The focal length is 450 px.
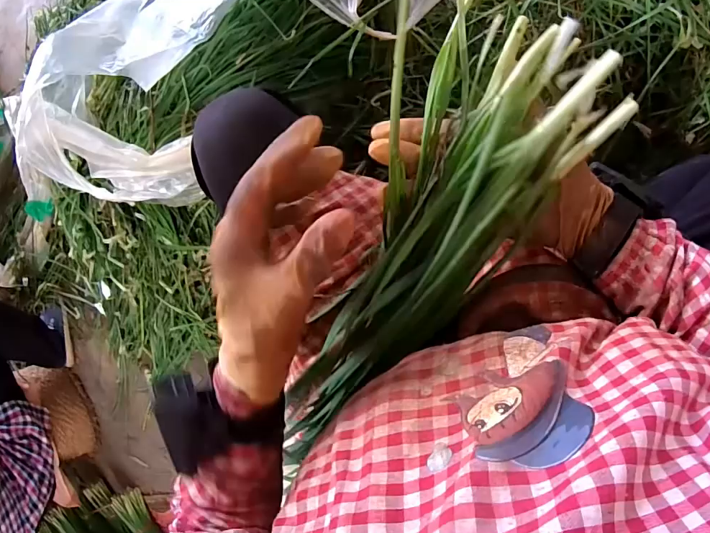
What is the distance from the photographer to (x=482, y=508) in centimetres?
15.8

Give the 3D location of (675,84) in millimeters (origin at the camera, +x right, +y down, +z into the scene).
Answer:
(408, -245, 438)

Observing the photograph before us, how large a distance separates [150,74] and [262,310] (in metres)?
0.46

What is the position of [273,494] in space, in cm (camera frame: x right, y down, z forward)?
(-7.2, 16.7, 30.0)

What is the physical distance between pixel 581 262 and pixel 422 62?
40.4 cm

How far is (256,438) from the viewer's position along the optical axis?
0.935ft

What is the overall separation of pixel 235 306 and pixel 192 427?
0.263 ft

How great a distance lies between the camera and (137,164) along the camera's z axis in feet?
1.76

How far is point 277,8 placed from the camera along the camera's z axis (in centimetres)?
53.7

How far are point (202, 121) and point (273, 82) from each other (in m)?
0.26

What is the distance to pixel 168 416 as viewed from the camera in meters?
0.24

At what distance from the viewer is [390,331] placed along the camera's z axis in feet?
1.01

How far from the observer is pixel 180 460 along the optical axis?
25.7cm

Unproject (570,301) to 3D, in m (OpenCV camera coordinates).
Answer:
(0.154, 0.027, 0.294)

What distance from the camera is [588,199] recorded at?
0.868 ft

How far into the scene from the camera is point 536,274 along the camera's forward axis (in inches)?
11.89

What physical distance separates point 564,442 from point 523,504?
4.0 centimetres
